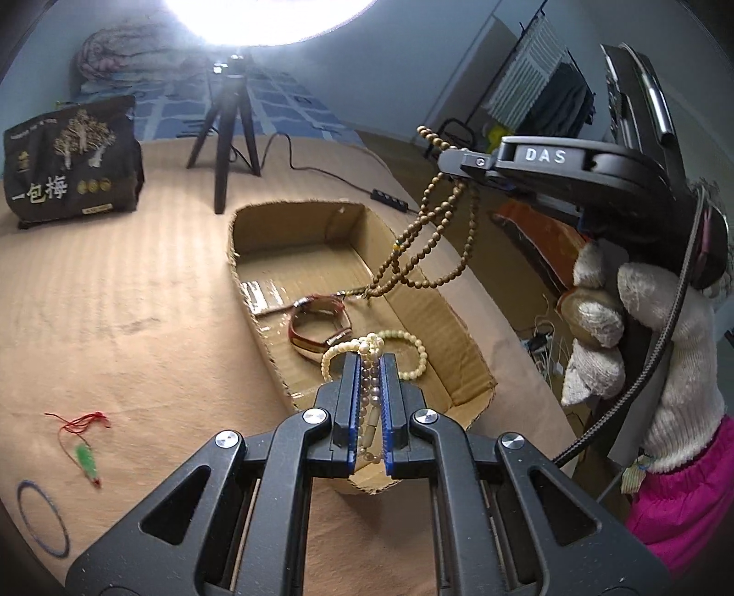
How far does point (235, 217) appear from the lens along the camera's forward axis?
232 millimetres

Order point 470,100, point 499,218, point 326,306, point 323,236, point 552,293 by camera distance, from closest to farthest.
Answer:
point 326,306 < point 323,236 < point 552,293 < point 499,218 < point 470,100

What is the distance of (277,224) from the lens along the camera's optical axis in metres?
0.28

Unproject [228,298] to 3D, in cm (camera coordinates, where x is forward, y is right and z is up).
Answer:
(24.9, -13.4, -0.8)

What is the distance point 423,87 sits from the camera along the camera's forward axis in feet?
5.22

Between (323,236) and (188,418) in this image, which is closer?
(188,418)

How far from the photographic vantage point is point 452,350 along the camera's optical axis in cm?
27.2

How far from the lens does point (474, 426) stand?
26.8 cm

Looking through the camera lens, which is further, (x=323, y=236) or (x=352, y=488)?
(x=323, y=236)

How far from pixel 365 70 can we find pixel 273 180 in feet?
4.96

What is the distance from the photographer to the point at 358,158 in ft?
1.89

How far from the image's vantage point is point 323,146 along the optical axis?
1.811 feet

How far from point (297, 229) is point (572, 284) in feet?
5.04

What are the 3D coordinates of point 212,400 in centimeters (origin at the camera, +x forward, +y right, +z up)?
(18.6, -12.3, -8.7)

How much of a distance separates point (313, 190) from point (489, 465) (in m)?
0.44

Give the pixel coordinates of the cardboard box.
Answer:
(464, 320)

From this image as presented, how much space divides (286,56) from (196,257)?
1486 mm

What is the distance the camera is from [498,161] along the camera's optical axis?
0.12m
